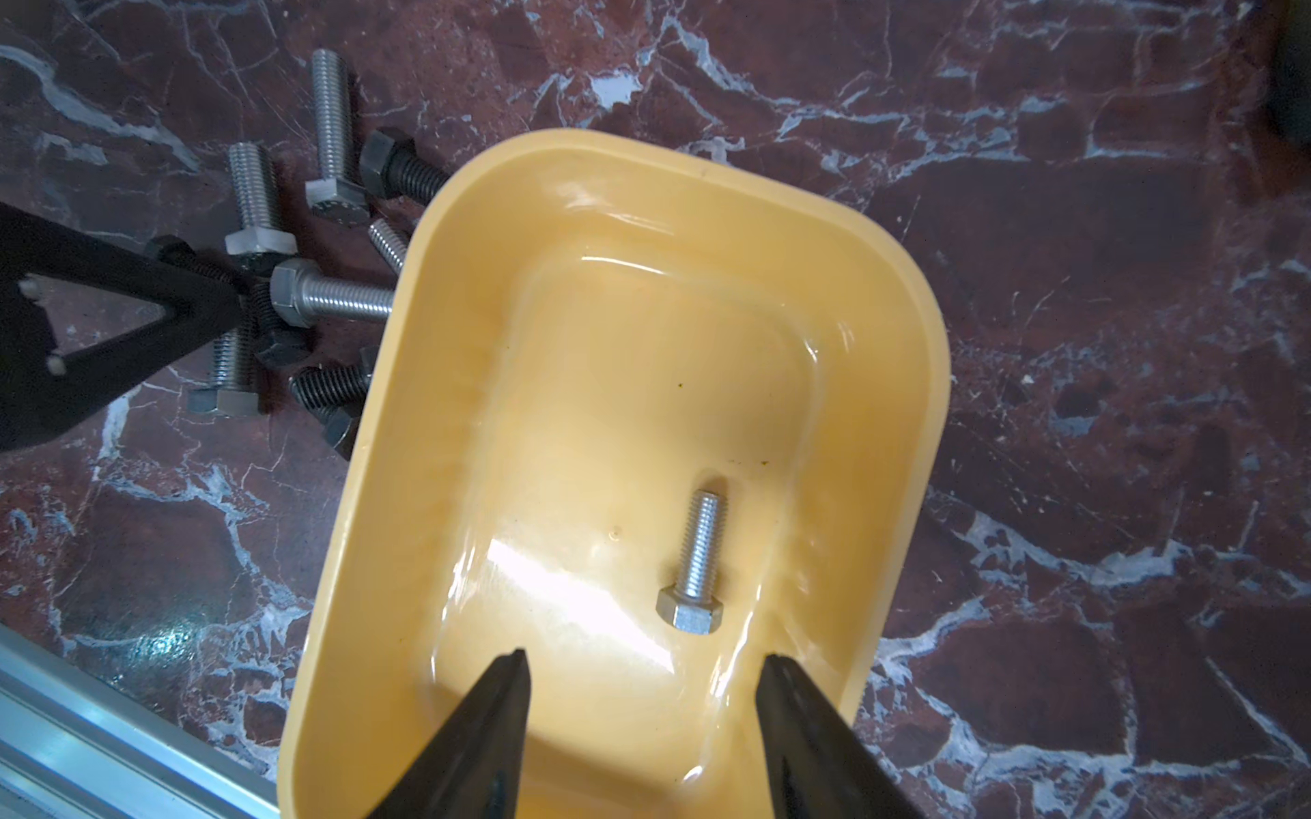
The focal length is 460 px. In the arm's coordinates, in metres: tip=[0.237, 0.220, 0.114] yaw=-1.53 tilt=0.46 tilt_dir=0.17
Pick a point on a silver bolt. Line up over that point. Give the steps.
Silver bolt: at (689, 609)
Spot straight below the gripper: (657, 536)
Offset right in the image ~ 0.013 m
Offset up in the image ~ -0.021 m
Image right, in the arm's axes = (cos(yaw), sin(yaw)) = (cos(-1.53), sin(-1.53)) = (0.041, -0.999)
Image up, in the arm's axes = (-sin(yaw), cos(yaw)) = (0.999, 0.041)
Move = offset right * image right + offset up * image up = 0.013 * (0.041, -0.999) + (-0.021) * (0.999, 0.041) = (-0.020, -0.014) m
New position = tip + move = (0.237, 0.220) + (-0.020, -0.014) = (0.217, 0.206) m
Distance to move = sqrt((-0.020)**2 + (-0.014)**2) = 0.024 m
Already lined up (within 0.02 m)? 0.024 >= 0.02, so no
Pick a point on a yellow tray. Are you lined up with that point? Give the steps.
Yellow tray: at (657, 322)
Spot straight below the gripper: (657, 536)
Offset right in the image ~ 0.000 m
Offset up in the image ~ 0.086 m
Image right, in the arm's axes = (cos(yaw), sin(yaw)) = (cos(-1.53), sin(-1.53)) = (0.041, -0.999)
Image up, in the arm's axes = (-sin(yaw), cos(yaw)) = (0.999, 0.041)
Move = offset right * image right + offset up * image up = 0.000 * (0.041, -0.999) + 0.086 * (0.999, 0.041) = (0.086, 0.004) m
New position = tip + move = (0.237, 0.220) + (0.086, 0.004) = (0.323, 0.224) m
Distance to move = sqrt(0.086**2 + 0.004**2) = 0.086 m
Lined up (within 0.02 m)? 0.086 >= 0.02, so no
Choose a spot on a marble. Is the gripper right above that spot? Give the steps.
Marble: at (1053, 140)
Spot straight below the gripper: (657, 536)
Offset right in the image ~ 0.163 m
Offset up in the image ~ 0.155 m
Image right, in the arm's axes = (cos(yaw), sin(yaw)) = (cos(-1.53), sin(-1.53)) = (0.041, -0.999)
Image up, in the arm's axes = (-sin(yaw), cos(yaw)) = (0.999, 0.041)
Move = offset right * image right + offset up * image up = 0.163 * (0.041, -0.999) + 0.155 * (0.999, 0.041) = (0.162, -0.156) m
New position = tip + move = (0.237, 0.220) + (0.162, -0.156) = (0.399, 0.064) m
Distance to move = sqrt(0.162**2 + (-0.156)**2) = 0.225 m
Lined up (within 0.02 m)? 0.225 >= 0.02, so no
